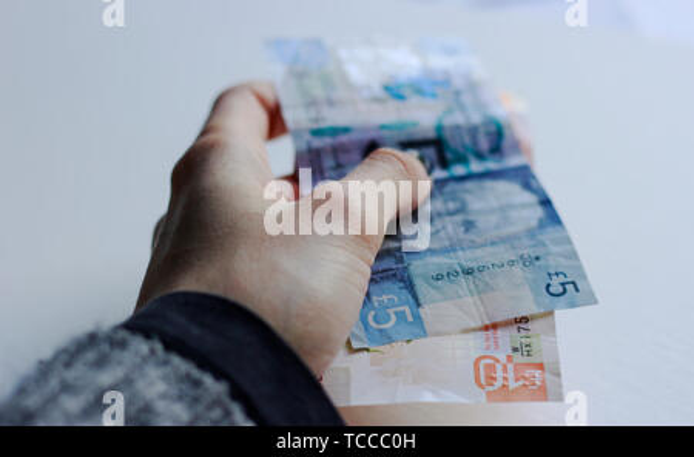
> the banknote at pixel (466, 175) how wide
12.5 cm wide.
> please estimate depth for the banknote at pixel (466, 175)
Close to 33.3 cm.
